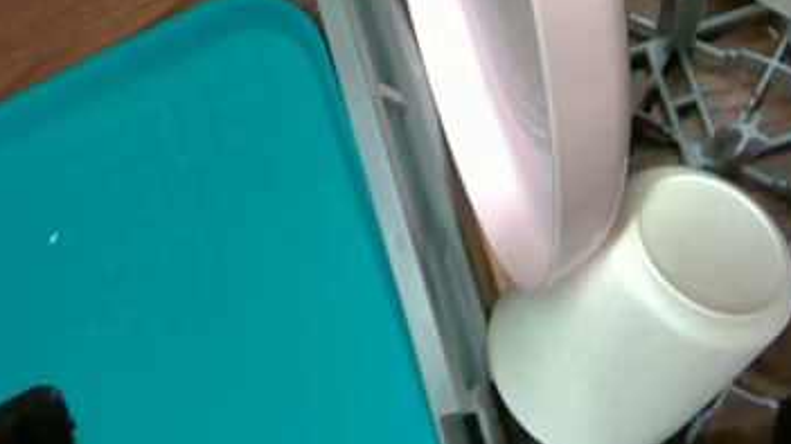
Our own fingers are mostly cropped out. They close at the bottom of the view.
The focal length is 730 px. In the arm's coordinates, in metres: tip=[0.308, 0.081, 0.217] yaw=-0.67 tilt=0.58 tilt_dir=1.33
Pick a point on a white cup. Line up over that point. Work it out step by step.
White cup: at (623, 343)
Where the gripper would land: (532, 318)
Error right in the picture ≈ 0.026 m
Error up in the picture ≈ -0.004 m
Picture right, in the arm's axes = (cos(yaw), sin(yaw)) = (cos(-0.67), sin(-0.67)) = (0.784, -0.621)
Picture up, in the arm's axes = (-sin(yaw), cos(yaw)) = (0.621, 0.784)
Move = error right × picture right + error up × picture up = 0.026 × (0.784, -0.621) + (-0.004) × (0.621, 0.784) = (0.018, -0.019) m
Target = tip + move = (0.308, 0.081) + (0.018, -0.019) = (0.326, 0.062) m
Distance to move = √(0.018² + (-0.019)²) = 0.026 m
Lined up before the move (within 0.02 m)? 0.026 ≥ 0.02, so no
